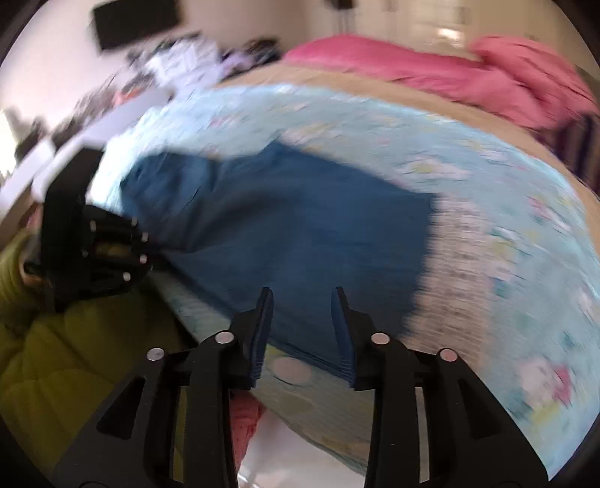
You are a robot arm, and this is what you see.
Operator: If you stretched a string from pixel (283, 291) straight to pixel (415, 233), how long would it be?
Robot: Roughly 0.136 metres.
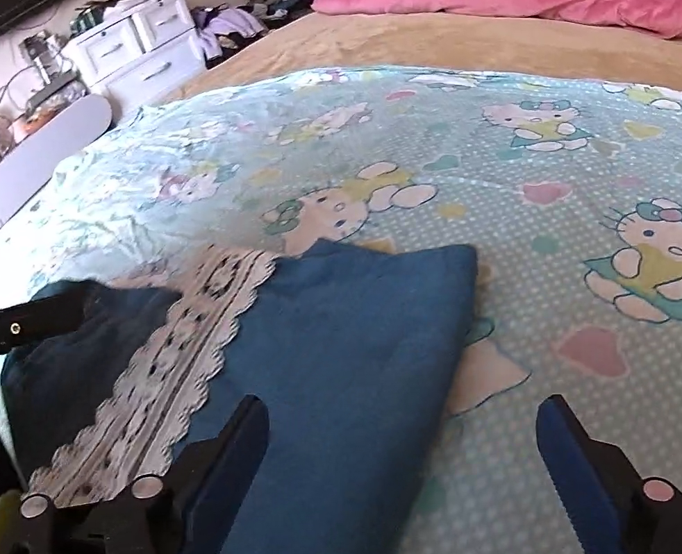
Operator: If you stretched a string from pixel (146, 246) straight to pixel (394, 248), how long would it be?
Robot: Roughly 0.261 metres.
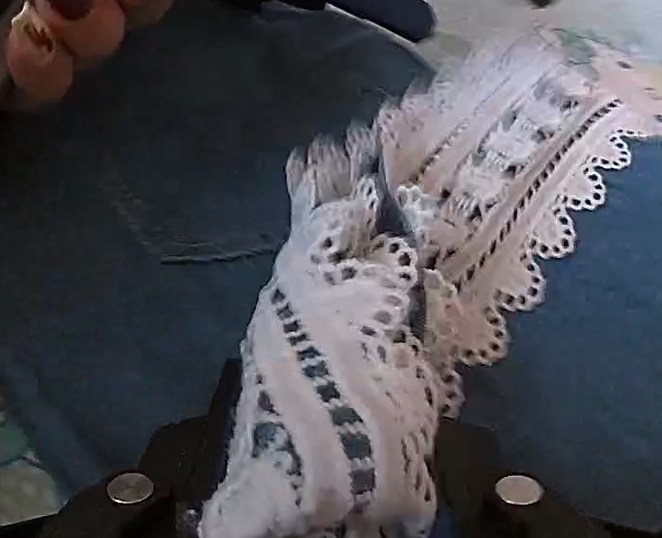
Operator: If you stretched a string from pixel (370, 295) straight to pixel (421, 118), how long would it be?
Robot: Roughly 0.088 metres.
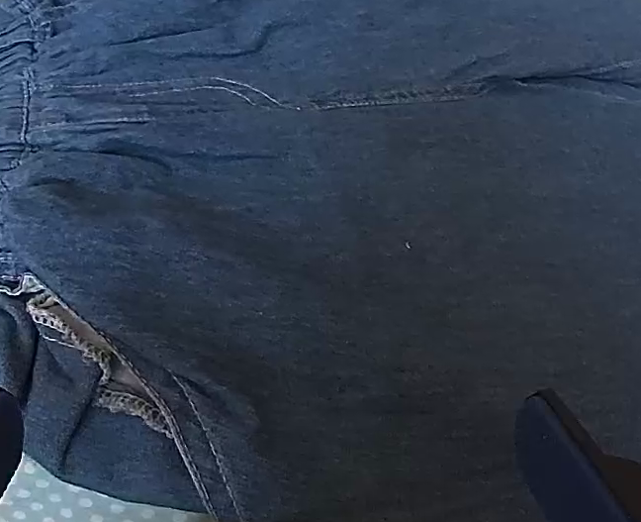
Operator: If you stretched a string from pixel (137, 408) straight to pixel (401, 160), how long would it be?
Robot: Roughly 0.133 metres.
